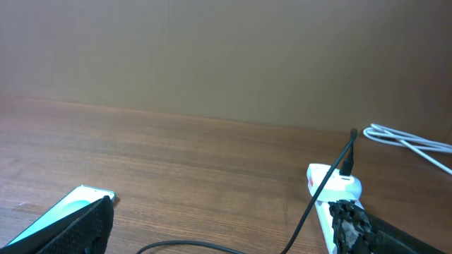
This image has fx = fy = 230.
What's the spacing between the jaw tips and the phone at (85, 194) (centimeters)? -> 32.7 cm
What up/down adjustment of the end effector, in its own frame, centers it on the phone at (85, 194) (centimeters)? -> down by 16.3 cm
